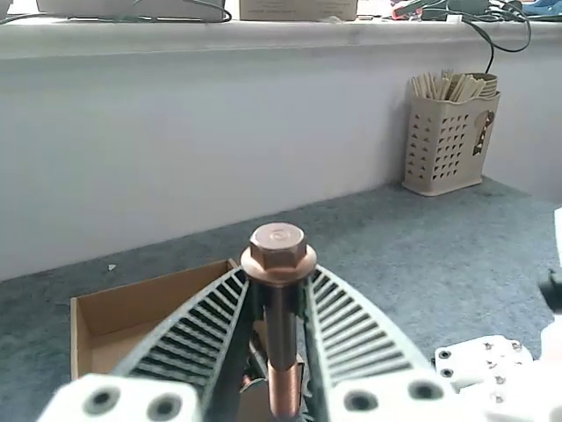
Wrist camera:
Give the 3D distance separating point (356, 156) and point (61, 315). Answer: Roughly 470mm.
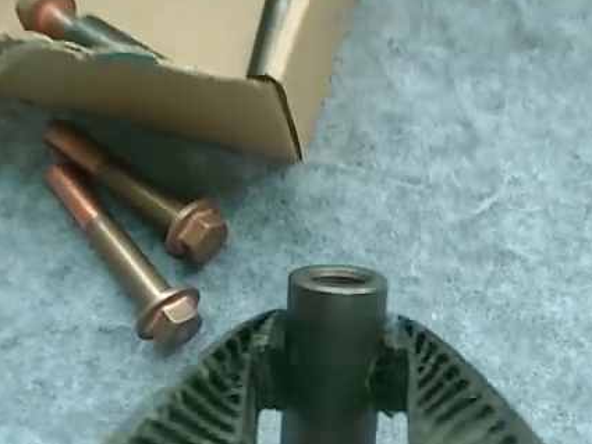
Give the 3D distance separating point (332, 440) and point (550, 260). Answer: Roughly 107mm.
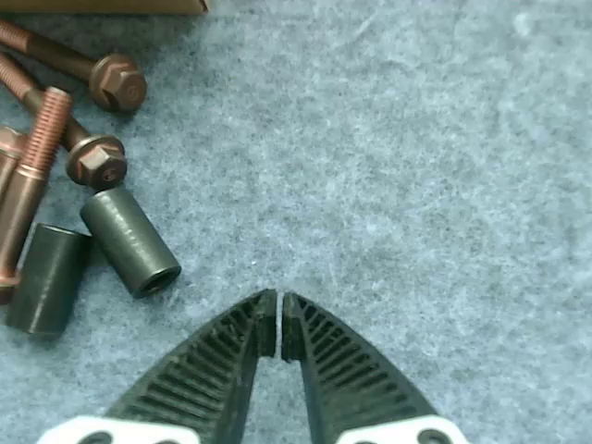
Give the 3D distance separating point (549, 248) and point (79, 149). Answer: Roughly 156mm.
